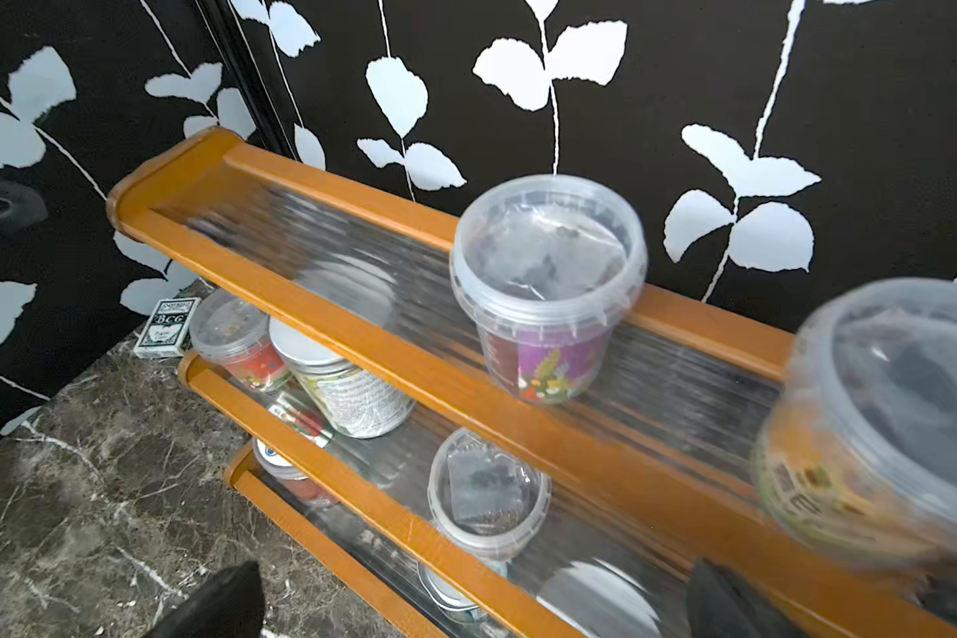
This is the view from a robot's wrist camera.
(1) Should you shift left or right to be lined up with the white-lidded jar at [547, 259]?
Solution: Right
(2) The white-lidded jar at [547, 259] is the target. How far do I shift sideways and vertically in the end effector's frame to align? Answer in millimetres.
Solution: Right: 27 millimetres, up: 38 millimetres
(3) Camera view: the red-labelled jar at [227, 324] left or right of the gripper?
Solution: Left
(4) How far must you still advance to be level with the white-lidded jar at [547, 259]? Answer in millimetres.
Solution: 92 millimetres
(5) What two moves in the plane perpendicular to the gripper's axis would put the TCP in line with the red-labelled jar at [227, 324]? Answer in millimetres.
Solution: Left: 193 millimetres, down: 63 millimetres
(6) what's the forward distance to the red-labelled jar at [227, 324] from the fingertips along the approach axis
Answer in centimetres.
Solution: 24.9 centimetres
